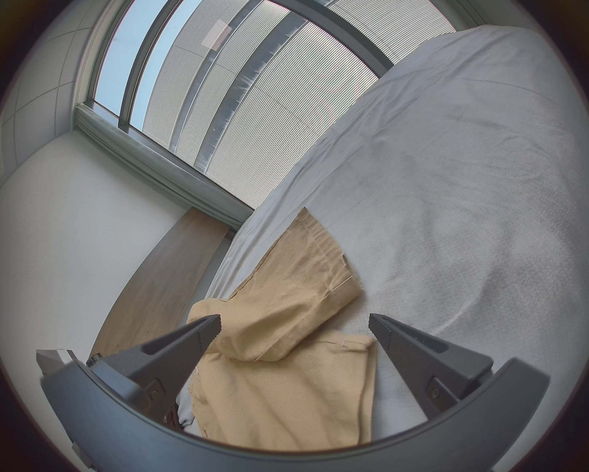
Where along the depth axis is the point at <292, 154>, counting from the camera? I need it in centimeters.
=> 101.6
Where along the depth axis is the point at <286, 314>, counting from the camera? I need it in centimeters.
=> 15.1
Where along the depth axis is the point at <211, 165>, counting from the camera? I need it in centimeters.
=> 108.5
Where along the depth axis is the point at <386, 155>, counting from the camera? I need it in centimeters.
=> 18.9
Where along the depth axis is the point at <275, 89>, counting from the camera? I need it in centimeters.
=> 73.7
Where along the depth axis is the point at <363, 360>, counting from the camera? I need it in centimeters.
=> 8.5
